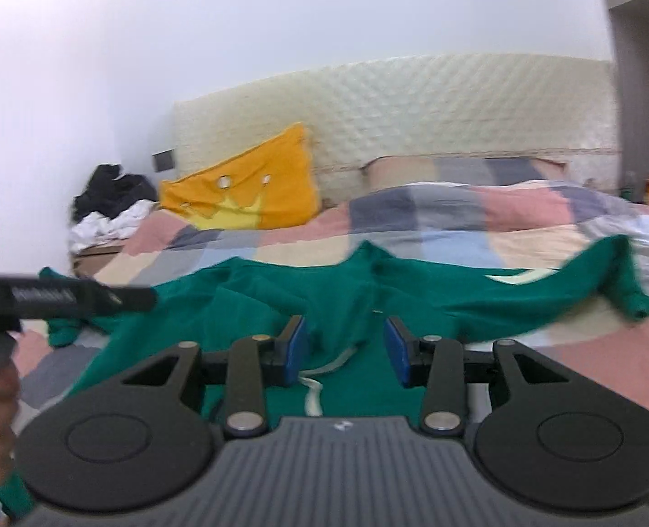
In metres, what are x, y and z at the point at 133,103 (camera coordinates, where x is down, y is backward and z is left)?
(-0.765, -1.338, 0.953)

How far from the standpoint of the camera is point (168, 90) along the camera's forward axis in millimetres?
1279

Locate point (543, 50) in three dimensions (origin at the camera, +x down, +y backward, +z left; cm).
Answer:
(-79.0, -87.8, -81.0)

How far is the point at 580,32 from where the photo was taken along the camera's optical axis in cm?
79.7

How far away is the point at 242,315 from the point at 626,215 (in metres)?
0.965

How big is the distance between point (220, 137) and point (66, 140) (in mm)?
791

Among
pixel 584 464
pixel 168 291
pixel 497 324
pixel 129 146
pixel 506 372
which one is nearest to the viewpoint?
pixel 584 464

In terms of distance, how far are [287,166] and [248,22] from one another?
2.217ft

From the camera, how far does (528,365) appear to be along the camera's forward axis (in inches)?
3.03

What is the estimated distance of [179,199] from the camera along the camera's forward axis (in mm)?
1195

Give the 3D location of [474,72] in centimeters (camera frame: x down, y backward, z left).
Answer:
(-64.6, -93.8, -50.6)

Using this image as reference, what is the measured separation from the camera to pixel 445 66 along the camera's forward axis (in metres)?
0.961

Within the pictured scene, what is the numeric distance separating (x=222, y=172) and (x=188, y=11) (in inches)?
32.58

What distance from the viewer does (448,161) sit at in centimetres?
100.6

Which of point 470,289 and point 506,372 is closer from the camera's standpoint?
point 506,372

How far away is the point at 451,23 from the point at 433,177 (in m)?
0.626

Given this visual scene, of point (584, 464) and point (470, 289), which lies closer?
point (584, 464)

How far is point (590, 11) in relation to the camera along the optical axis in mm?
736

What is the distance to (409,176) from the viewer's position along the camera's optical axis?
3.193 ft

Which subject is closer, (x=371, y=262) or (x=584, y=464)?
(x=584, y=464)

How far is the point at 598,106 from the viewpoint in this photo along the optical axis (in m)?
0.835

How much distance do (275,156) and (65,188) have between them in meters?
1.013

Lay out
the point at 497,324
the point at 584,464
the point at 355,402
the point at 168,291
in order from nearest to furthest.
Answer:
the point at 584,464
the point at 355,402
the point at 497,324
the point at 168,291
